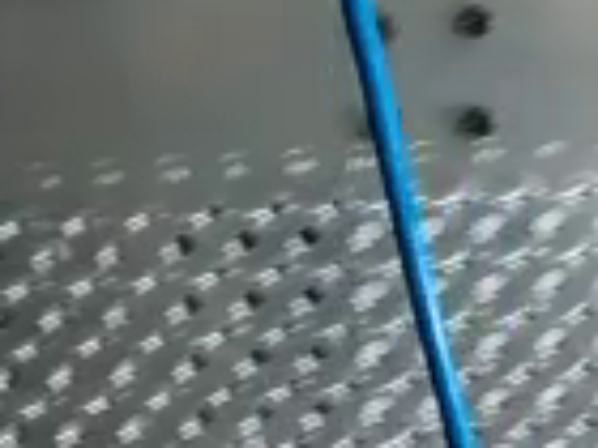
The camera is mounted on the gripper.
- Let me check the distance from point column 450, row 194 to point column 61, row 168. Use millimeters.
- They're about 122 mm apart.
- Estimate the camera's range to point column 489, row 117. Use millimeters.
- 404 mm or so.
- Please report the distance between the lens and point column 471, row 309. Use millimeters.
- Roughly 420 mm.
- Depth reading at point column 540, row 138 in millimeters?
- It's 406 mm away.
